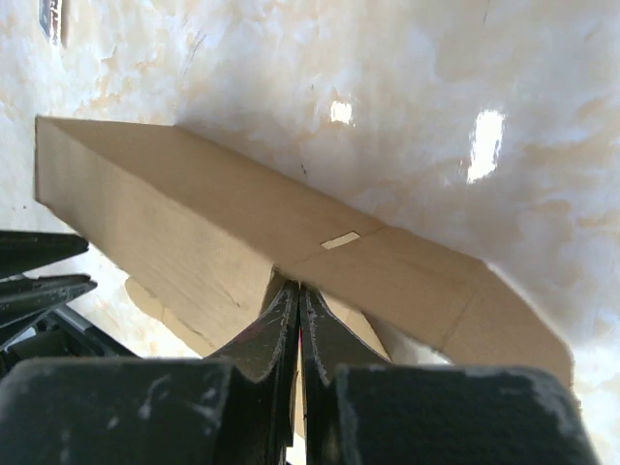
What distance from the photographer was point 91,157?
17.4 centimetres

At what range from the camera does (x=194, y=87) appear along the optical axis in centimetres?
25.6

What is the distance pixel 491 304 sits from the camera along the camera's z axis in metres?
0.150

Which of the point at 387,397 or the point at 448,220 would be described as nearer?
the point at 387,397

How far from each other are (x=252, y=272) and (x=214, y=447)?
0.334 ft

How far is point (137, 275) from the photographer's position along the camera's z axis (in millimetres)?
168

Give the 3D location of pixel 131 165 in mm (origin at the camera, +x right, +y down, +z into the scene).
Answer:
(-80, -32, 170)

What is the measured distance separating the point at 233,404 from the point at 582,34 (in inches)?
6.66

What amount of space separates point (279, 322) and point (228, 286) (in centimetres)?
4.4

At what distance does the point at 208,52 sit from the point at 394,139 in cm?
13.8

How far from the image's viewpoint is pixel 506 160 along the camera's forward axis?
0.159 m

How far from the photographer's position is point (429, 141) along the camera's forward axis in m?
0.176

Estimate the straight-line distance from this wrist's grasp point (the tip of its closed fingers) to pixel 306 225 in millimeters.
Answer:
28

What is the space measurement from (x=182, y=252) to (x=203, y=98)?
146 millimetres

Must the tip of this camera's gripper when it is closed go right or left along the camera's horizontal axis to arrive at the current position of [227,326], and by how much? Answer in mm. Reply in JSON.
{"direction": "left", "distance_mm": 27}

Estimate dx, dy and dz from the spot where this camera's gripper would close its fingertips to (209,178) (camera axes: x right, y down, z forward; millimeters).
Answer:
(-44, -47, 33)

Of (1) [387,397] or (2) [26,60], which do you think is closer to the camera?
(1) [387,397]

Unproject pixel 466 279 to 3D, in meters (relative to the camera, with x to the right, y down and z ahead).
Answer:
(0.065, 0.018, 0.157)

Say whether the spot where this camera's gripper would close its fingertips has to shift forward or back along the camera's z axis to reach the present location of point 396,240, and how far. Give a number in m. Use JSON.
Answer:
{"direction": "forward", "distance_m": 0.028}

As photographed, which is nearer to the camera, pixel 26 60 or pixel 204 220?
pixel 204 220

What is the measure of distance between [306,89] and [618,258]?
162 millimetres

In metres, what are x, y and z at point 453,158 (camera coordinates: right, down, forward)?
(0.065, -0.035, 0.171)

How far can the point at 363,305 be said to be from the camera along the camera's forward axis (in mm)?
119

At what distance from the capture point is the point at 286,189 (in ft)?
0.666

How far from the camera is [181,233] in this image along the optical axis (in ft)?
0.483

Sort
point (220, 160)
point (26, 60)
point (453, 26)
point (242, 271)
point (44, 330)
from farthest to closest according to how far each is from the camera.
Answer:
point (44, 330) → point (26, 60) → point (220, 160) → point (453, 26) → point (242, 271)

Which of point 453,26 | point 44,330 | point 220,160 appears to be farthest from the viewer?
point 44,330
